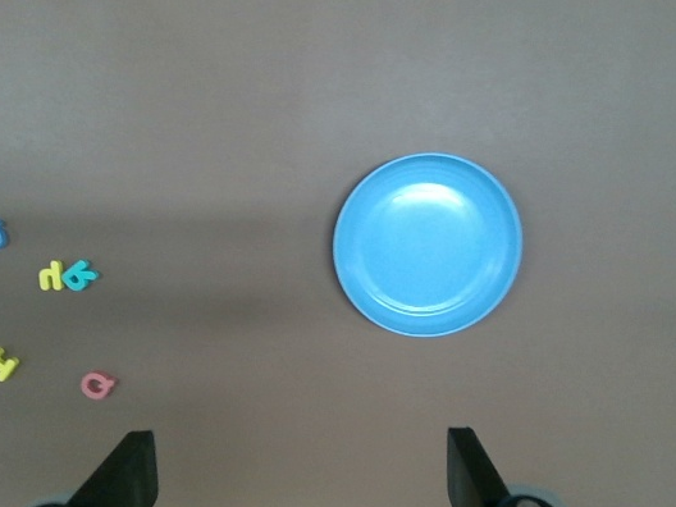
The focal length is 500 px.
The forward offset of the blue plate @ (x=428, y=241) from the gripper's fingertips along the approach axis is 0.38 metres.
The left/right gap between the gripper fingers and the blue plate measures 0.11 metres right.
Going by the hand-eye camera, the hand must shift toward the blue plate up.
